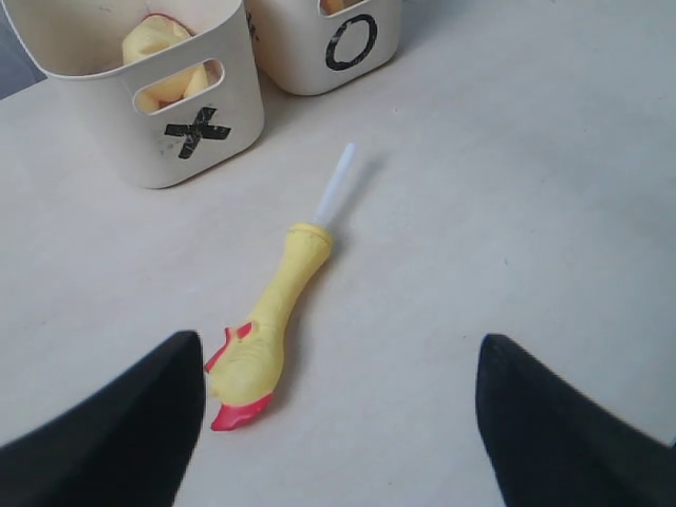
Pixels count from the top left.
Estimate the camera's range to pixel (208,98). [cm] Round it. 46 centimeters
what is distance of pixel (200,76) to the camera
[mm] 550 millimeters
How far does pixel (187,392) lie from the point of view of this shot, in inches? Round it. 4 inches
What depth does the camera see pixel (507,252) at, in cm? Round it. 44 centimeters
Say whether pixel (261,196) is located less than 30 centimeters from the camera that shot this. no
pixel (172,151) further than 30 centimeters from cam yes
